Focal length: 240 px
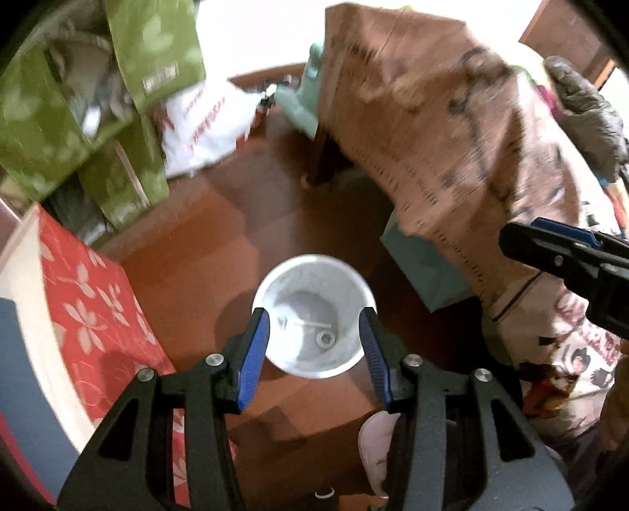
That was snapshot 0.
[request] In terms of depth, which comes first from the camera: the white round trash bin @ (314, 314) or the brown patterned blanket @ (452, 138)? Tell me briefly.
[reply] Looks like the brown patterned blanket.
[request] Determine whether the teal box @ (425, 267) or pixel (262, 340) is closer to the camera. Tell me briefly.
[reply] Going with pixel (262, 340).
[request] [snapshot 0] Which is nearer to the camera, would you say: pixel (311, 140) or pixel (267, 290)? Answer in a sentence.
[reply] The nearer one is pixel (267, 290).
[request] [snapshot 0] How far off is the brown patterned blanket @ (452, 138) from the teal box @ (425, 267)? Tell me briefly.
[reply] Estimated: 36.1 centimeters.
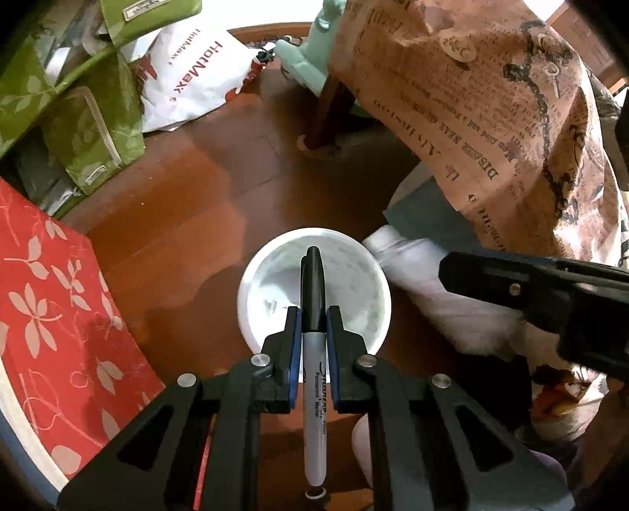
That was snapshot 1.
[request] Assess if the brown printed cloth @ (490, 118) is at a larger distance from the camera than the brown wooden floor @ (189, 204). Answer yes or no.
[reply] No
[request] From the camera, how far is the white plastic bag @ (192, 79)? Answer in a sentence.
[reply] That's 38.0 centimeters.
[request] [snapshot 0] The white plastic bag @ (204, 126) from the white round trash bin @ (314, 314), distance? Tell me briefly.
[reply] Straight line: 54.5 centimeters.
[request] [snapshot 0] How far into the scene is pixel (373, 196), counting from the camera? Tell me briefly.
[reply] 66.5 centimeters or so.
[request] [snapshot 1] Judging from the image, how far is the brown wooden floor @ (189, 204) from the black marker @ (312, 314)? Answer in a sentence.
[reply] It's about 42.5 centimeters.
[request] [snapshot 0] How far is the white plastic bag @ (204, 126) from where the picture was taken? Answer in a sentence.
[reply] It's 51.7 centimeters away.
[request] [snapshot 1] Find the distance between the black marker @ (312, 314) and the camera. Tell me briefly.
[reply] 11.7 centimeters.
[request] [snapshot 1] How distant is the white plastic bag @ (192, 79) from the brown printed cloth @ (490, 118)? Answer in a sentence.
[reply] I'd say 55.8 centimeters.
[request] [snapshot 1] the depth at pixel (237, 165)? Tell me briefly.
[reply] 47.9 centimeters from the camera.
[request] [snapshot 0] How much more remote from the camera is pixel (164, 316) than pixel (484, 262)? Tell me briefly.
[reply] Around 21.1 centimeters deeper.
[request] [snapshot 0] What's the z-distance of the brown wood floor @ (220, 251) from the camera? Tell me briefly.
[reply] Maybe 53.8 centimeters.
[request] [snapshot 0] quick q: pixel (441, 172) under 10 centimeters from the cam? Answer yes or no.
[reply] No
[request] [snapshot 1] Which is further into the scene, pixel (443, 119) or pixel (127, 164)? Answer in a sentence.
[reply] Pixel (127, 164) is further away.
